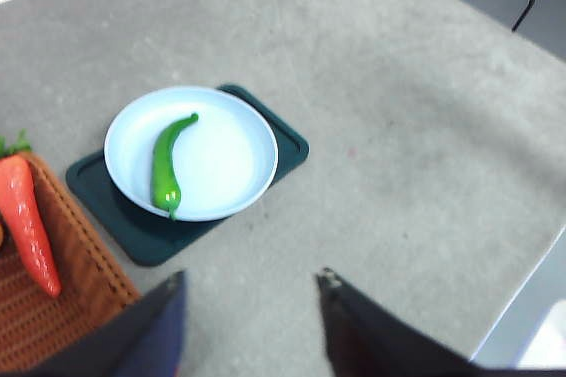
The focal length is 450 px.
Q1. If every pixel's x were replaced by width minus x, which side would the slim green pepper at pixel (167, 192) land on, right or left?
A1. right

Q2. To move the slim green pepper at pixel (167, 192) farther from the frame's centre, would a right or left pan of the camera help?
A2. right

